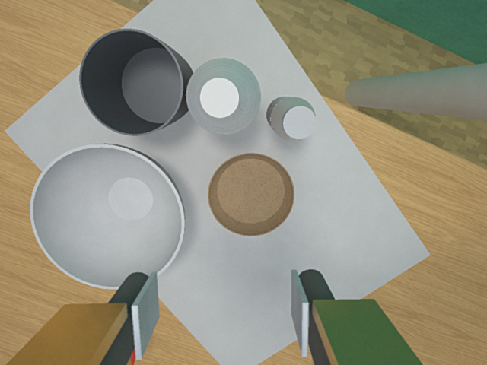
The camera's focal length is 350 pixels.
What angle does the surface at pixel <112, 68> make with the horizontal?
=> 88°
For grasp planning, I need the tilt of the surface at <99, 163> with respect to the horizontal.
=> 50°
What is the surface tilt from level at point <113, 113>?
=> 89°
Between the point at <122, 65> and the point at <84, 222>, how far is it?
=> 0.204 metres
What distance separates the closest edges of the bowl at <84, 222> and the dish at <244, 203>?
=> 0.038 metres
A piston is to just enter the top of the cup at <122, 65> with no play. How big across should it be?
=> 0.094 metres
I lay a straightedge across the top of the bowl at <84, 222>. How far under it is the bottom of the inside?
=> 0.083 metres
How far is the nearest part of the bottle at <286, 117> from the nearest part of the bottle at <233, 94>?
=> 0.016 metres
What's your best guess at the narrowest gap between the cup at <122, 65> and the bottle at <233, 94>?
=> 0.005 metres
